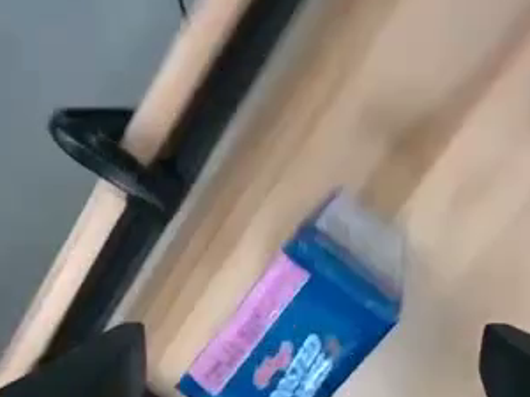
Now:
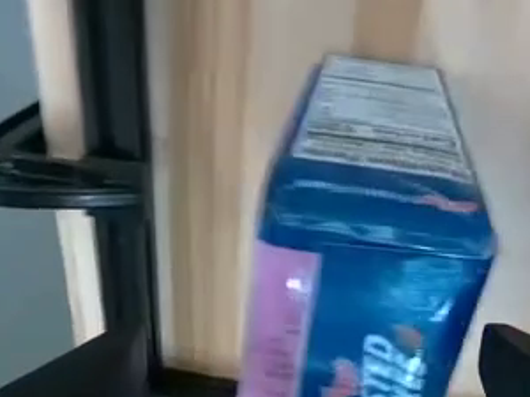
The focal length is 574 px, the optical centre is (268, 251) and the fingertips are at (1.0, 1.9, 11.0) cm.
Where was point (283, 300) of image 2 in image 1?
[276, 292]
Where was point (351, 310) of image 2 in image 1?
[310, 315]
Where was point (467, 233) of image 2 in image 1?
[387, 307]
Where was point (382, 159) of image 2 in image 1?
[359, 254]
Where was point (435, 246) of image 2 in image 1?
[369, 305]
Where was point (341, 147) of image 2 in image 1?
[340, 236]
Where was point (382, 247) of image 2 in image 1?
[342, 291]
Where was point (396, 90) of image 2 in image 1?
[376, 230]
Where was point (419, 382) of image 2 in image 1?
[323, 377]
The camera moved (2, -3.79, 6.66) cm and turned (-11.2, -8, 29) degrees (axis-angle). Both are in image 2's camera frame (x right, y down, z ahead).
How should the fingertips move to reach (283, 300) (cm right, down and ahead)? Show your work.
Same point in image 1: (276, 292)
Lens distortion: small
Corrected for the turn = (276, 292) rotated by (11.2, 8, -29) degrees = (345, 154)
Disparity in y = 154 - 300 = -146 px
Pixels from centre = 154 - 251 = -97 px
Depth = (focal length * move down - pixels from centre * move ahead) / disparity = (574 * (-3.79) - (-97) * 6.66) / (-146) = (-2175.46 - (-646.02)) / (-146) = -1529.44 / (-146) = 10.5 cm
Right of the camera = (x - centre x) * depth / focal length = (283 - 268) * 10.5 / 574 = 0.3 cm
Down from the camera = (y - centre y) * depth / focal length = (300 - 251) * 10.5 / 574 = 0.9 cm
From the fingertips = (right, down, depth) - fingertips = (0.3, 0.9, 10.5) - (1.0, 1.9, 11.0) = (-0.7, -1.0, -0.5) cm
Is that point where the fingertips would close? maybe
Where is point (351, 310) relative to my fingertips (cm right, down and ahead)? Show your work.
Same point in image 1: (310, 315)
Lens distortion: small
Corrected for the turn = (310, 315) rotated by (11.2, 8, -29) degrees = (387, 158)
Disparity in y = 158 - 310 = -152 px
Pixels from centre = 158 - 251 = -93 px
Depth = (focal length * move down - pixels from centre * move ahead) / disparity = (574 * (-3.79) - (-93) * 6.66) / (-152) = (-2175.46 - (-619.38)) / (-152) = -1556.08 / (-152) = 10.2 cm
Right of the camera = (x - centre x) * depth / focal length = (351 - 268) * 10.2 / 574 = 1.5 cm
Down from the camera = (y - centre y) * depth / focal length = (310 - 251) * 10.2 / 574 = 1.0 cm
From the fingertips = (right, down, depth) - fingertips = (1.5, 1.0, 10.2) - (1.0, 1.9, 11.0) = (0.5, -0.9, -0.8) cm
Is that point where the fingertips would close? maybe
